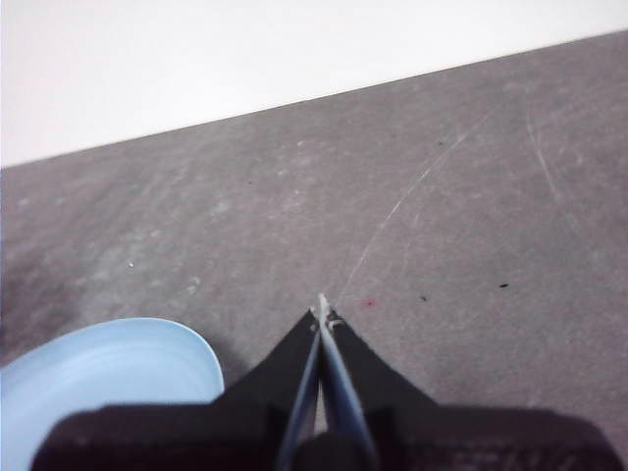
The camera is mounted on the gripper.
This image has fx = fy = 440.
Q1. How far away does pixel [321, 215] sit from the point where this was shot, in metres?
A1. Approx. 0.42 m

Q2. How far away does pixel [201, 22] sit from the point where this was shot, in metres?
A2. Approx. 0.71 m

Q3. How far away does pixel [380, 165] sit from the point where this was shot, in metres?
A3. Approx. 0.48 m

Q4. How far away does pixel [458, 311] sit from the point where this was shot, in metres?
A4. Approx. 0.28 m

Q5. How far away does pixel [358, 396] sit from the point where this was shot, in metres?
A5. Approx. 0.08 m

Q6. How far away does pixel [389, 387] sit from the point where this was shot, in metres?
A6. Approx. 0.08 m

